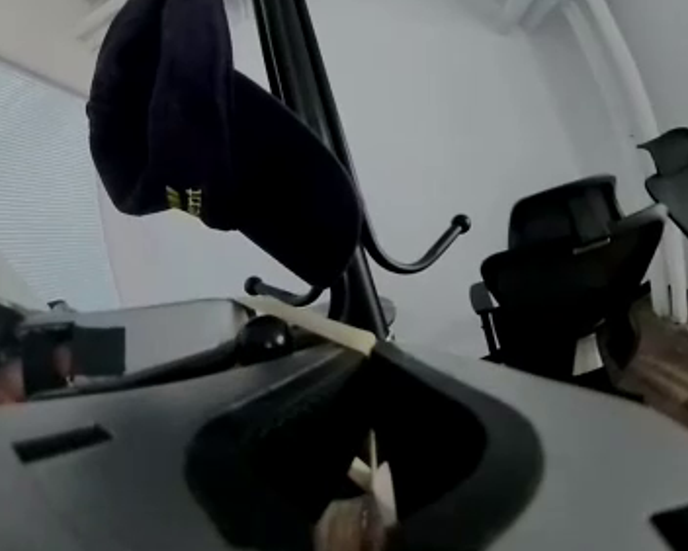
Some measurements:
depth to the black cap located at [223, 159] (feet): 0.5
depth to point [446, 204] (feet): 5.0
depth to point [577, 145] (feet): 4.4
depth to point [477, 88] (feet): 4.4
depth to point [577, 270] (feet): 2.0
